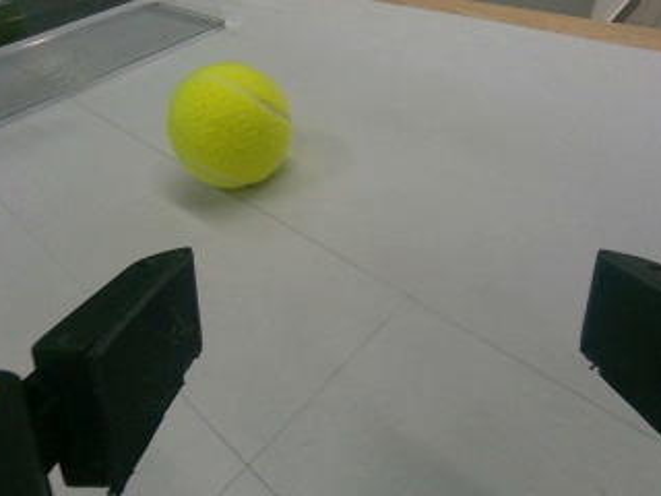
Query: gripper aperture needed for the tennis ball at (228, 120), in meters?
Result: 0.063 m.
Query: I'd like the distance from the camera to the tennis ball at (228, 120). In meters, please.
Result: 0.221 m.
